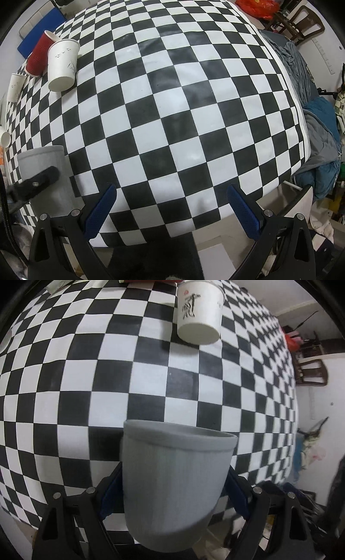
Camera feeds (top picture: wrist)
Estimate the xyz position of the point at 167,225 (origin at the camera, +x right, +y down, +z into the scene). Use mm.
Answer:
(-7, 128, 185)

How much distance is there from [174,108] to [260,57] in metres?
0.226

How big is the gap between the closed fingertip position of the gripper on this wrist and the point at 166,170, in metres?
0.056

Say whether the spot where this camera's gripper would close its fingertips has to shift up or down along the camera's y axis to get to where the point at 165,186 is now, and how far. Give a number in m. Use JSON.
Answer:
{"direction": "down", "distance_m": 0.021}

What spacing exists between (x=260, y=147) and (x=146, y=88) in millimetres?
206

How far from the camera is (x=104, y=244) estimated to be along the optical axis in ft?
0.601

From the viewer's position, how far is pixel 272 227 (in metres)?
0.047

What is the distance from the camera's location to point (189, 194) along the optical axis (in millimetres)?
185

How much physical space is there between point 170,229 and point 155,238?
34mm

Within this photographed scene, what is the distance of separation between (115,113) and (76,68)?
147 mm

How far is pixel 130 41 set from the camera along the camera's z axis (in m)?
0.182

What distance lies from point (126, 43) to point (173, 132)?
0.625 feet

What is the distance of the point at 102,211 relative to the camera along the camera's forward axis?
7.8 cm

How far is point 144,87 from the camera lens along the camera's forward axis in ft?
0.601

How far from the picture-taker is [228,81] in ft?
0.606

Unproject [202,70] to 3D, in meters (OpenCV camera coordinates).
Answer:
(0.049, -0.121, 0.184)

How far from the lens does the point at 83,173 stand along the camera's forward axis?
0.183 m

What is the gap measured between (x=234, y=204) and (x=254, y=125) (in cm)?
15.1

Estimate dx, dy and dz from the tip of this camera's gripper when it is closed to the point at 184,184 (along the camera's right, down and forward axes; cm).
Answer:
(1.7, 1.9, 5.6)

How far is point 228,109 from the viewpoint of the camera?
0.185 meters

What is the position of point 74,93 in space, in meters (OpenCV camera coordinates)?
(-0.178, -0.095, 0.182)

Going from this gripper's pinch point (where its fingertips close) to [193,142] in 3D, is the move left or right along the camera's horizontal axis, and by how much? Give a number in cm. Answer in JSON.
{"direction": "right", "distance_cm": 2.9}
